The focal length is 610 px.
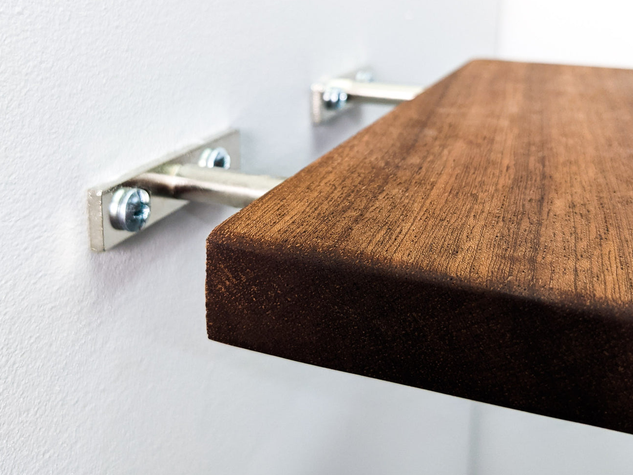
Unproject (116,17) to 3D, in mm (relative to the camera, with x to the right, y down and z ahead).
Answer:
(-74, -81, 224)

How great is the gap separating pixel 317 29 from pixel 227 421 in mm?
246

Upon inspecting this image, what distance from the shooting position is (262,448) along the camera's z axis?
0.41m

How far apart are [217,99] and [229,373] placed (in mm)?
154

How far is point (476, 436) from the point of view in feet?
3.48

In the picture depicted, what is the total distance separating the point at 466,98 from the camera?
0.28 metres

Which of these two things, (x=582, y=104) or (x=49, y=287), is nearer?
(x=49, y=287)

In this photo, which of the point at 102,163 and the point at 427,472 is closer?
the point at 102,163

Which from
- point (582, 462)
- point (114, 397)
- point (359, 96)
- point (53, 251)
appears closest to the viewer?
point (53, 251)

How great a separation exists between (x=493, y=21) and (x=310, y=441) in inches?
29.7

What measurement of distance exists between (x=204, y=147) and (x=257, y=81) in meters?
0.07

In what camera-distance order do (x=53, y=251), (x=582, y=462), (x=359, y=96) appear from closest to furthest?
(x=53, y=251)
(x=359, y=96)
(x=582, y=462)

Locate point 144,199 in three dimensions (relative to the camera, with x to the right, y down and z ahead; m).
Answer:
(-0.07, -0.01, 0.24)

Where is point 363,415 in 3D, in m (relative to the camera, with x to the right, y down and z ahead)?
(0.05, 0.18, 0.61)

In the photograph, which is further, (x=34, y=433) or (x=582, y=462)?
(x=582, y=462)

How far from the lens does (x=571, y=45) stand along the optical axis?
3.30 ft

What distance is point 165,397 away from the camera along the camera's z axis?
0.96 feet

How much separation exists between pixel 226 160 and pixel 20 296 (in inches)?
4.8

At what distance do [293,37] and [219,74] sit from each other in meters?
0.08

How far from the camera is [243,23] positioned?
306 millimetres

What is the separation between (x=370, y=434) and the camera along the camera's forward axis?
0.64 m

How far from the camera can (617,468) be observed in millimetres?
752

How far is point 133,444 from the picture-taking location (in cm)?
27
